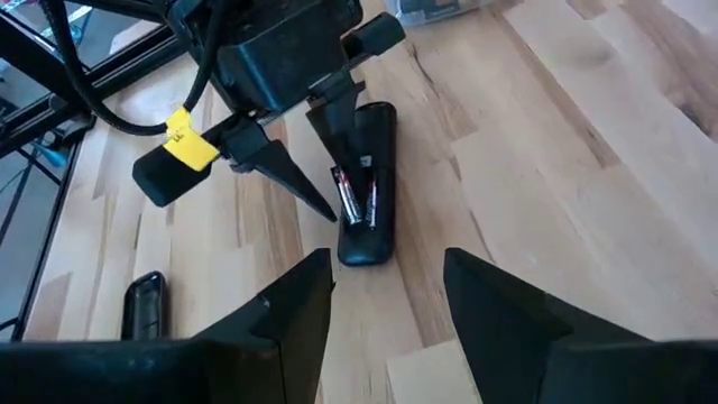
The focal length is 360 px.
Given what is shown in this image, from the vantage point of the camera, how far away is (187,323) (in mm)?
288

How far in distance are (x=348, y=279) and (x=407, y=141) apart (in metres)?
0.12

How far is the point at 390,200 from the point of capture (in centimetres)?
25.9

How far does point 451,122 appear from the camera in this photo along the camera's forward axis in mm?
282

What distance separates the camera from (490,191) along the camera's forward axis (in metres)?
0.24

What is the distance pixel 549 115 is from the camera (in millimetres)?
253

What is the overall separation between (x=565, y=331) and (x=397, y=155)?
9.27 inches

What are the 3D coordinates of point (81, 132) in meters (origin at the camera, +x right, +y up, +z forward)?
(-0.395, 0.099, 0.518)

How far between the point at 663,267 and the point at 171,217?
0.38 meters

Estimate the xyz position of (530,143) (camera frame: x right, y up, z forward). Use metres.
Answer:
(0.119, 0.040, 0.249)

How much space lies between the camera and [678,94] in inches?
8.85

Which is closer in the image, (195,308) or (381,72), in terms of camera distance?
(195,308)

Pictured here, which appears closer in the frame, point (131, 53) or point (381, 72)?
point (381, 72)

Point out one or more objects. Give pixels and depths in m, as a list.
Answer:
- remote [367, 181]: 0.265 m

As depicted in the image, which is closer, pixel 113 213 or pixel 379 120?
pixel 379 120

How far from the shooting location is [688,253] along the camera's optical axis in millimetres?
185

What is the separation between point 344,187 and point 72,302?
30.7cm

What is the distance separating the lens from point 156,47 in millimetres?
516
